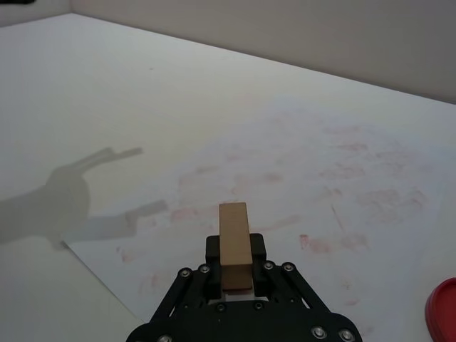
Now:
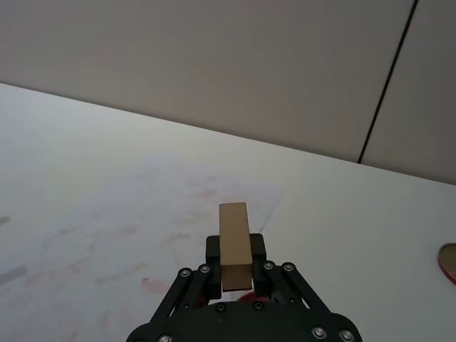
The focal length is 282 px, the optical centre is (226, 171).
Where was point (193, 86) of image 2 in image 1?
[330, 21]
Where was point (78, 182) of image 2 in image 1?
[203, 120]
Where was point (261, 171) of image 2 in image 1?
[420, 127]
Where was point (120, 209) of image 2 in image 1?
[256, 153]
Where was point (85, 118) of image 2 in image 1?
[197, 58]
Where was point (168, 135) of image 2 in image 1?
[292, 80]
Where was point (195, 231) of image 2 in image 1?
[352, 189]
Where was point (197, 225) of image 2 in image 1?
[353, 182]
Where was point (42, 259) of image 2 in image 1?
[182, 197]
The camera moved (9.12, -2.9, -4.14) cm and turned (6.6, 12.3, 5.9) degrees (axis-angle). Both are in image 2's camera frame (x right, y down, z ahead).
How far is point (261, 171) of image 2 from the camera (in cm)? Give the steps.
Match in image 1: (420, 127)
Lens distortion: small
Without the rotation = (420, 127) rotated by (-6.6, -12.3, -5.9) degrees = (336, 148)
Parallax in x = 336 − 261 = 75 px
Pixels from centre = 336 − 226 = 110 px
Depth = (focal length × move right − pixels from centre × move ahead) ÷ parallax = (282 × 9.12 − 110 × (-4.14)) ÷ 75 = (2571.84 − (-455.4)) ÷ 75 = 3027.24 ÷ 75 = 40.4 cm
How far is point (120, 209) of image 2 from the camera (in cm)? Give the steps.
Match in image 1: (256, 153)
Lens distortion: small
Without the rotation = (256, 153) rotated by (-6.6, -12.3, -5.9) degrees = (195, 186)
Parallax in x = 195 − 120 = 75 px
Pixels from centre = 195 − 226 = -31 px
Depth = (focal length × move right − pixels from centre × move ahead) ÷ parallax = (282 × 9.12 − (-31) × (-4.14)) ÷ 75 = (2571.84 − 128.34) ÷ 75 = 2443.5 ÷ 75 = 32.6 cm
